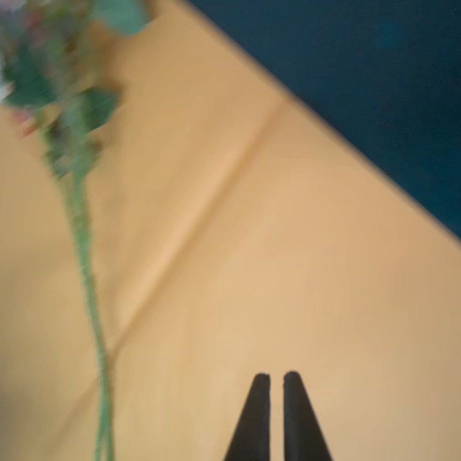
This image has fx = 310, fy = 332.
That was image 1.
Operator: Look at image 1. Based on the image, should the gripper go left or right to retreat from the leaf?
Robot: Right
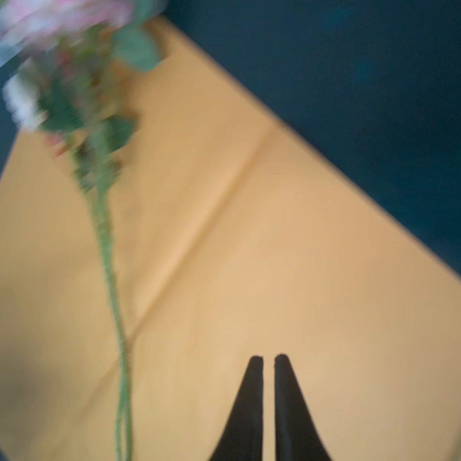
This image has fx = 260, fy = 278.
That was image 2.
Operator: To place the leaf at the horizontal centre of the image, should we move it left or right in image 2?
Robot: Right
